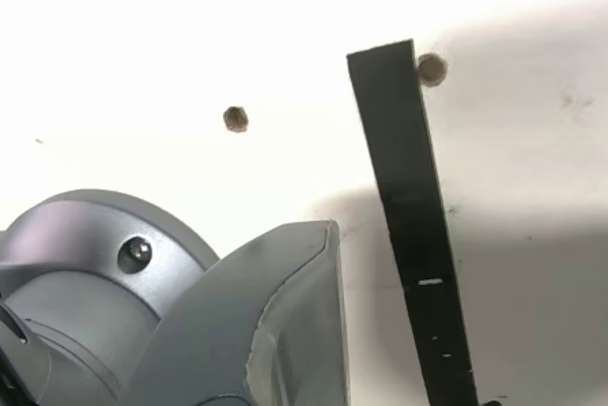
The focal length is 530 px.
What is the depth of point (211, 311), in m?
0.09
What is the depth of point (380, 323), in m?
0.21
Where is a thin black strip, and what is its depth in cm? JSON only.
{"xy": [382, 71], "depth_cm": 15.8}
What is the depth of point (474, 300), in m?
0.19
